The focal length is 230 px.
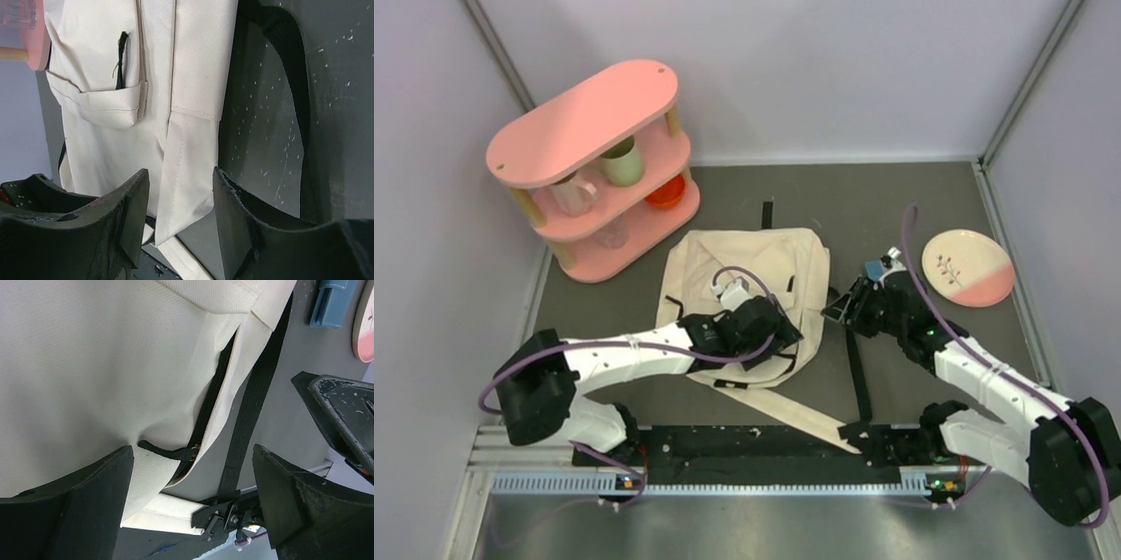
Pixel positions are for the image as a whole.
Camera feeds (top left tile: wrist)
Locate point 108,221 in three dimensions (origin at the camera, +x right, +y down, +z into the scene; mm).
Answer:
(-24, 24, 70)

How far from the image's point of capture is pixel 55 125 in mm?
590

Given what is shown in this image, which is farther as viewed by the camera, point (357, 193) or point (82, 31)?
point (82, 31)

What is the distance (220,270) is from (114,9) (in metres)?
0.289

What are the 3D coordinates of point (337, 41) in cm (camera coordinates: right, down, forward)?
(10.0, -6.6, 15.0)

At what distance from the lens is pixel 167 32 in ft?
0.570

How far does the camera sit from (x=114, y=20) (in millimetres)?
191

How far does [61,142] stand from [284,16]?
1.903ft

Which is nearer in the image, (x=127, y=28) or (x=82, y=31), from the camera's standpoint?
(x=127, y=28)

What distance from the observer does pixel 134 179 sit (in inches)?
4.68

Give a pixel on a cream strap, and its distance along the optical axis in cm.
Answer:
[193,134], 18.9 cm

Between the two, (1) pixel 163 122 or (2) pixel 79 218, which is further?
(1) pixel 163 122

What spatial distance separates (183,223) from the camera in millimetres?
214

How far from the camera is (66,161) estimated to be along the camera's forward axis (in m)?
0.332

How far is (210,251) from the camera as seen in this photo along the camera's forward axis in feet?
0.884

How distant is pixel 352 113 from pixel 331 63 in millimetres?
37

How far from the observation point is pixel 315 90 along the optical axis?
0.164 metres

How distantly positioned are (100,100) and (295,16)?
176 millimetres
